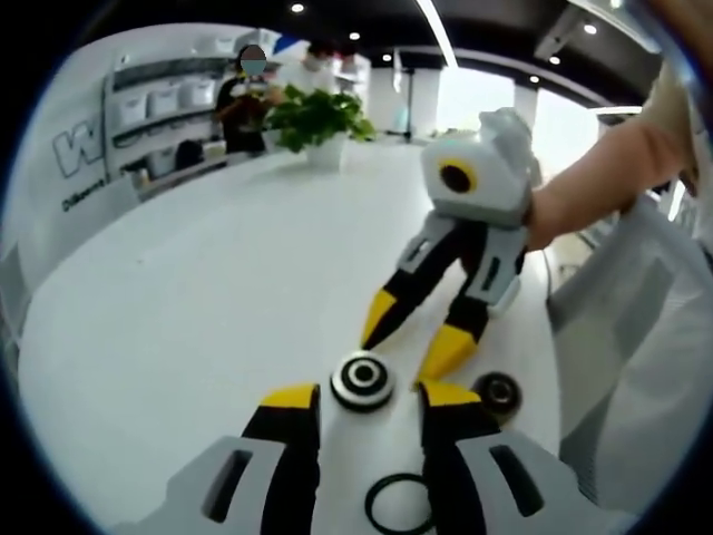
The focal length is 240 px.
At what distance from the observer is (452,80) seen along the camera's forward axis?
3.476 metres

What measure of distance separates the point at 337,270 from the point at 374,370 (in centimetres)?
14.7

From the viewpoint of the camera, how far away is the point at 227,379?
15.0 cm

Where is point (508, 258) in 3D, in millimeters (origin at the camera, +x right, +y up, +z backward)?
(94, 11, -135)

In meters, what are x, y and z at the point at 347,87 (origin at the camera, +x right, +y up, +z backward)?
(-0.312, 3.269, -3.207)

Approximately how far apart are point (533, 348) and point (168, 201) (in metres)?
0.951

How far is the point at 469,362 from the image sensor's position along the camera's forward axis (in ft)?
0.568

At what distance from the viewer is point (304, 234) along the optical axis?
34.3 cm

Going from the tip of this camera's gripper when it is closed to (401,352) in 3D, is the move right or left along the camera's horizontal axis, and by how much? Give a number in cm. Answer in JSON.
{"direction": "right", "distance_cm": 2.6}

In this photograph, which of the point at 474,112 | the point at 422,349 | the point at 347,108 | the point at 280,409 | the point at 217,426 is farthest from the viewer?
the point at 474,112

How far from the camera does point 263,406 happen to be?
0.271 ft

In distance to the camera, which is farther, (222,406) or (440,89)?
(440,89)

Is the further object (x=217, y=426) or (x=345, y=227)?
(x=345, y=227)

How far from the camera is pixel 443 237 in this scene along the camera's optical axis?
174 mm

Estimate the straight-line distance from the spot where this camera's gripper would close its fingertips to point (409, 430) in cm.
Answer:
5.3

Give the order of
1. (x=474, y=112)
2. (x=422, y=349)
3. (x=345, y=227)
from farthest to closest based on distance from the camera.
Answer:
(x=474, y=112)
(x=345, y=227)
(x=422, y=349)

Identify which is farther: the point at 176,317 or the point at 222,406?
the point at 176,317

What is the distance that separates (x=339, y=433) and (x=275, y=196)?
498 mm

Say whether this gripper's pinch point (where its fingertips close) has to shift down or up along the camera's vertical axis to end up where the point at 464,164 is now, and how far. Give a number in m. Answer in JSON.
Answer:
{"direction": "up", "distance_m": 0.126}

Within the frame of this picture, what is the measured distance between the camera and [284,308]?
218 millimetres

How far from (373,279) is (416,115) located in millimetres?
5305

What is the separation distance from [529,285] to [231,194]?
680mm

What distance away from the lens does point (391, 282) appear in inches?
7.14

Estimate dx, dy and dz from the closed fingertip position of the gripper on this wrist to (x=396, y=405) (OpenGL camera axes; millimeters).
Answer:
(18, -32, -30)

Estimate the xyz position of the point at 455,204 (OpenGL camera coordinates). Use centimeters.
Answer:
(6.5, 5.0, -15.8)

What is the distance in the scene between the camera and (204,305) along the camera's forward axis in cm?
21.1

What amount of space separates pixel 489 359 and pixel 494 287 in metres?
0.082
